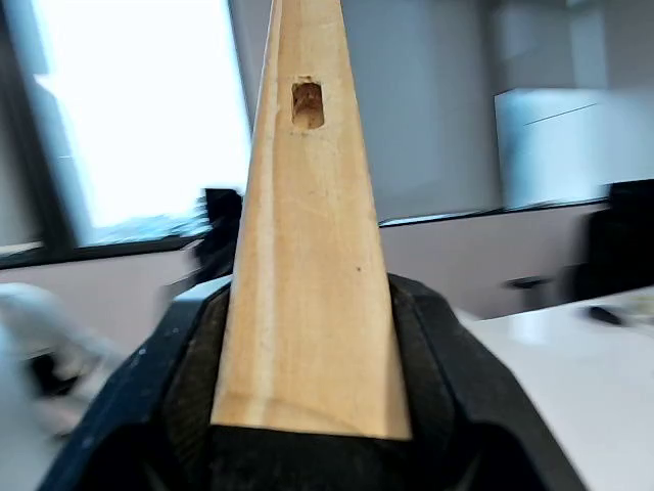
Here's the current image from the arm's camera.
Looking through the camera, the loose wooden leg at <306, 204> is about 85 millimeters away.
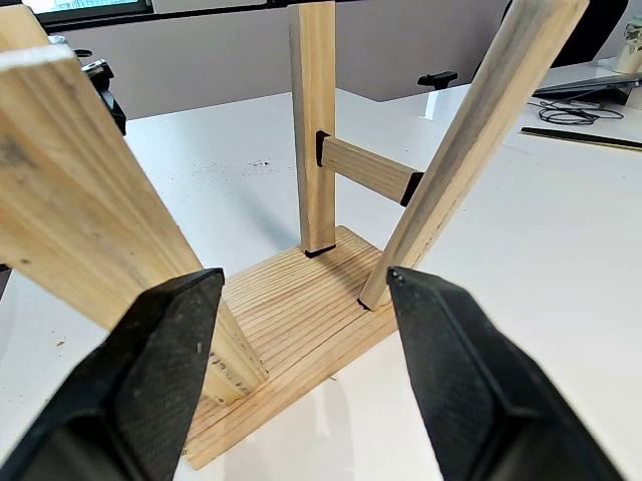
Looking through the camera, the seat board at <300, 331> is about 253 millimeters away.
